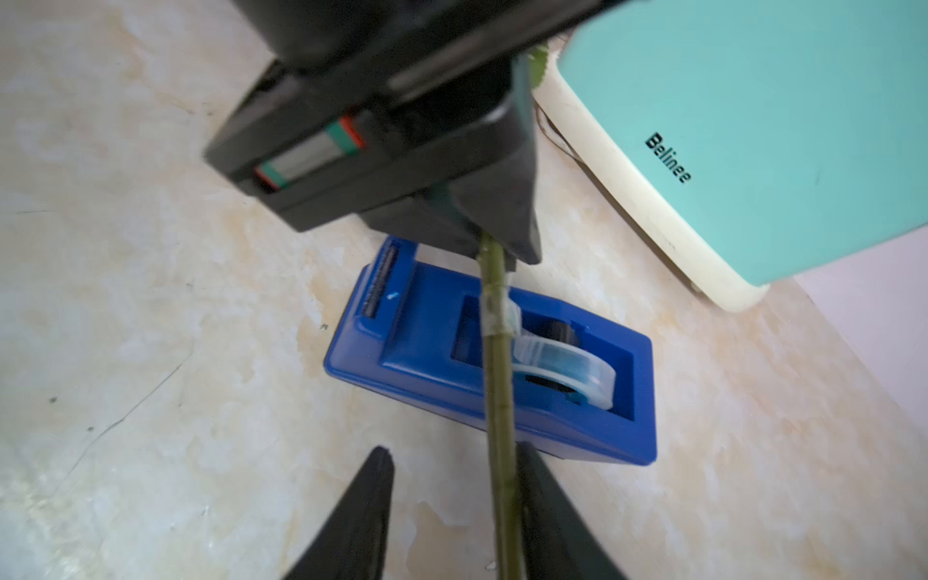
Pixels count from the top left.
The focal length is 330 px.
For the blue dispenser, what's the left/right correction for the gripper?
0.019 metres to the left

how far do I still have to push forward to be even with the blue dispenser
0.045 metres

